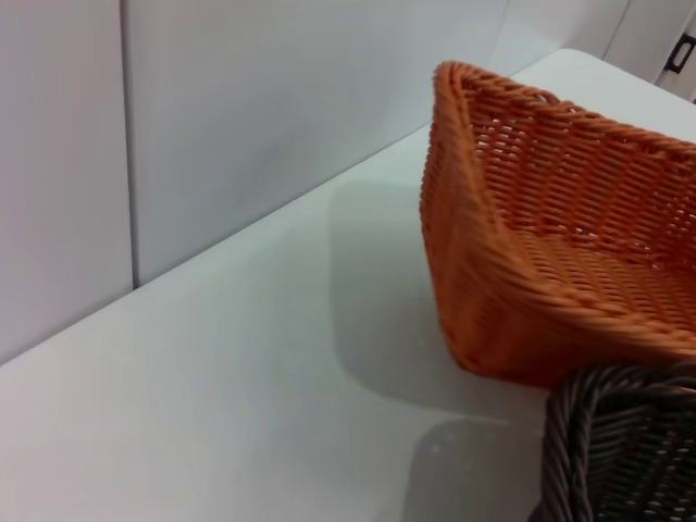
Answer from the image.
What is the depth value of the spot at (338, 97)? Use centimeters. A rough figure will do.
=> about 46 centimeters
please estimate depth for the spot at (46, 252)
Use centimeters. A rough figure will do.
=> about 33 centimeters
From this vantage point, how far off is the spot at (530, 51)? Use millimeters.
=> about 711 millimeters
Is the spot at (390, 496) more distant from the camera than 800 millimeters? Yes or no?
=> no
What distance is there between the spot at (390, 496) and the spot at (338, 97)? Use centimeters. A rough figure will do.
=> about 27 centimeters
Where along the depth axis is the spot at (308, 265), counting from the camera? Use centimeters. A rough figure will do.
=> about 45 centimeters
